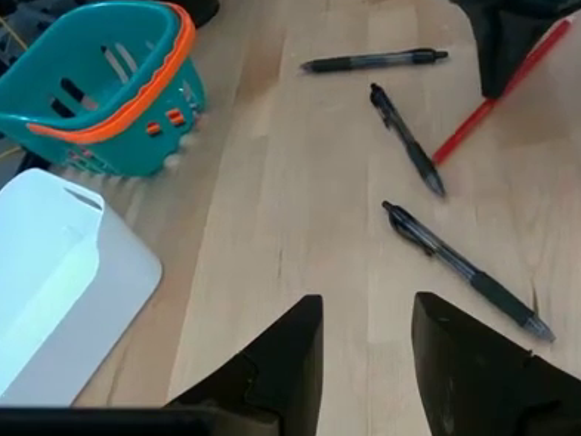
> Can you tell how much farther the camera is from the spot at column 327, row 16 than from the spot at column 348, row 141? A rough figure will do. Don't use digits.
Twelve centimetres
> Can you tell how much farther the camera is from the spot at column 49, row 65 than from the spot at column 521, row 312? A rough figure will do. Don't use digits.
Thirty-one centimetres
> Can you tell how much farther the camera is from the spot at column 55, row 306 than from the spot at column 333, row 240? A rough figure will do. Don't use digits.
Eight centimetres
